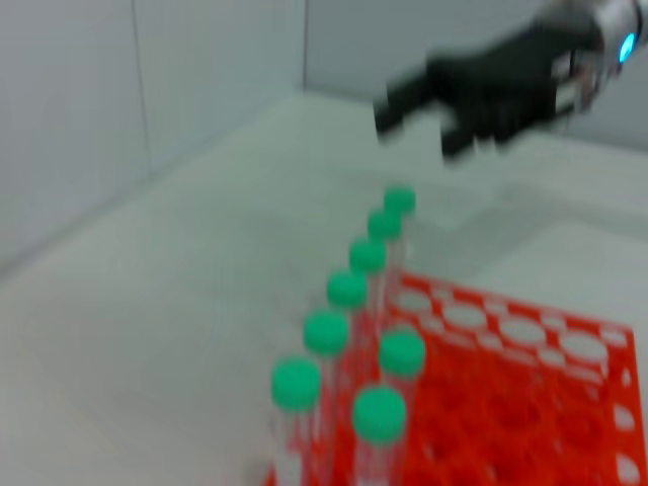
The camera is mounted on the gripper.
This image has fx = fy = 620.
**Question:** Is the surface at 290,142 located more distant from the camera compared to the surface at 412,29? (yes/no)
**Answer:** No

**Question:** Depth of the surface at 288,93 from the viewer? Measure in cm. Round it. Digits only.
**Answer:** 88

**Question:** Determine whether the surface at 142,98 is located at a distance greater than 30 centimeters from the camera. (yes/no)
**Answer:** Yes

**Question:** what is distance of the surface at 218,311 to the camera
Measure in cm. Round it. Digits only.
**Answer:** 46

**Question:** How far from the camera would you say the surface at 408,149 is? Measure in cm. Round it. Digits only.
**Answer:** 74

